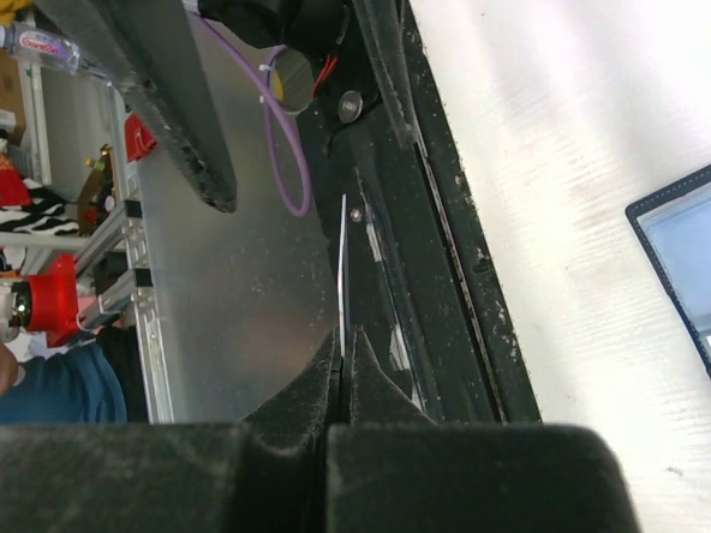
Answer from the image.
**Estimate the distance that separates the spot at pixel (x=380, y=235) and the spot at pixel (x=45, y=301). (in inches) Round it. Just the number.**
30

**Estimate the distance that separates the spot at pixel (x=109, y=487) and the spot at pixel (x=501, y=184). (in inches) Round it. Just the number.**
13

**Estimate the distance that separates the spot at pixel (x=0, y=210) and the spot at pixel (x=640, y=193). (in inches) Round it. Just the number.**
81

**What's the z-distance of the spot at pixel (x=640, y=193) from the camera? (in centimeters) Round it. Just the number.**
28

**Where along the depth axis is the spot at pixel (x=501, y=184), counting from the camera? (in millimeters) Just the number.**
340

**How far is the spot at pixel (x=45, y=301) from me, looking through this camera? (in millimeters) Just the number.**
885

